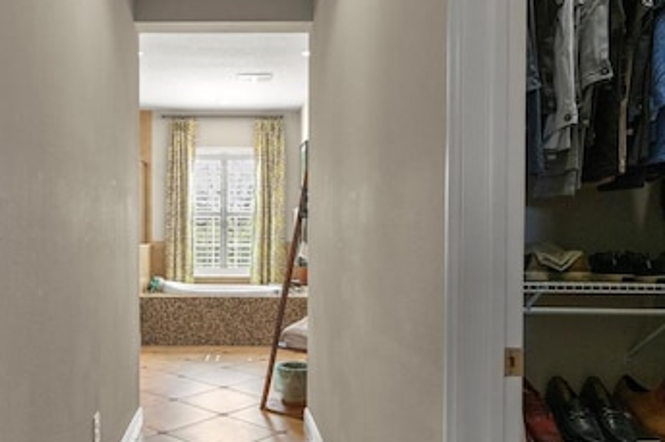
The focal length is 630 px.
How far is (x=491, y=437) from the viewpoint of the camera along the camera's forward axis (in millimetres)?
1336

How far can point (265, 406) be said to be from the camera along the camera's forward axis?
3939 millimetres

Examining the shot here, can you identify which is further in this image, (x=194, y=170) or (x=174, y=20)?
(x=194, y=170)

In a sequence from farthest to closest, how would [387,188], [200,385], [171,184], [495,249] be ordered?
[171,184], [200,385], [387,188], [495,249]

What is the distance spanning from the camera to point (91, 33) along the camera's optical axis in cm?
228

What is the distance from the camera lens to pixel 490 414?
52.6 inches

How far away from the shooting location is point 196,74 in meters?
5.95

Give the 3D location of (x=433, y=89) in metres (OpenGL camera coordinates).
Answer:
(0.22, 0.29, -1.50)

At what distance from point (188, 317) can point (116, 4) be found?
12.2 ft

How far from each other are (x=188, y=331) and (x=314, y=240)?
2985 mm

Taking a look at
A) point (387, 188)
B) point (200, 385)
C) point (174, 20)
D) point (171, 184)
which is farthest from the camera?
point (171, 184)

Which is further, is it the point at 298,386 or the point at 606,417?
the point at 298,386

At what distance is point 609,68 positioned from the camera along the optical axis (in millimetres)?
1828

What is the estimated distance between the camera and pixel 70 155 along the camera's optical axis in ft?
6.33

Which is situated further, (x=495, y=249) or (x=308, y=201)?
(x=308, y=201)

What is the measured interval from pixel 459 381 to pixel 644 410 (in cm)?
107

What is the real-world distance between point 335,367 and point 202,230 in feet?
17.6

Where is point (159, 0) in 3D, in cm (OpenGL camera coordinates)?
(-96, 121, -340)

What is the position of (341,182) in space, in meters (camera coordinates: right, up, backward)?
(0.02, 0.16, -2.66)

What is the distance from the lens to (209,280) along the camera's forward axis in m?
7.77

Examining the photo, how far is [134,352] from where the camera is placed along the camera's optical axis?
3254 millimetres

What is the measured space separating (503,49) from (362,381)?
4.22 ft

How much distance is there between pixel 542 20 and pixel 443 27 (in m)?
0.56
